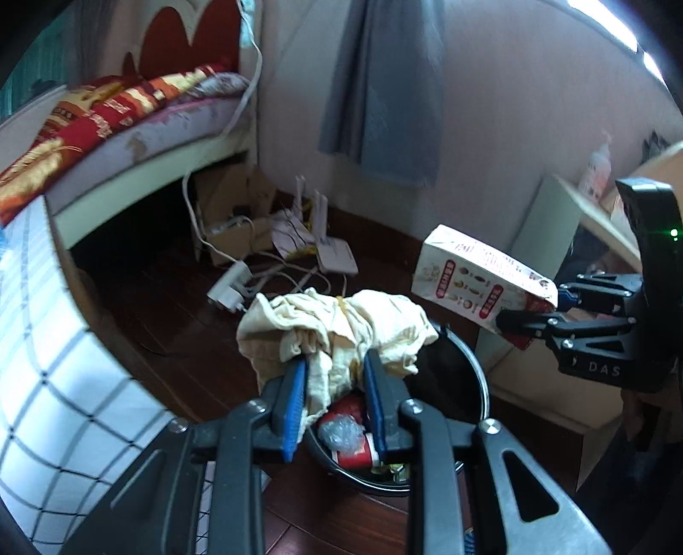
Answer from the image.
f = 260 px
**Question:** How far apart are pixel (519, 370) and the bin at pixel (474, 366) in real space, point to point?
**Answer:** 23.9 cm

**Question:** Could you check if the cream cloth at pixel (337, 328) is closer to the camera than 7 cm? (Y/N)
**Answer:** N

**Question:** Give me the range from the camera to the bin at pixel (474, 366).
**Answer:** 30.0 cm

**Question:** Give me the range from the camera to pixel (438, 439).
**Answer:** 6.0 cm

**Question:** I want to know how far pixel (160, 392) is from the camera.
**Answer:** 37.6 cm

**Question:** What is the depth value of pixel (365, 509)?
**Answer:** 34.7 cm

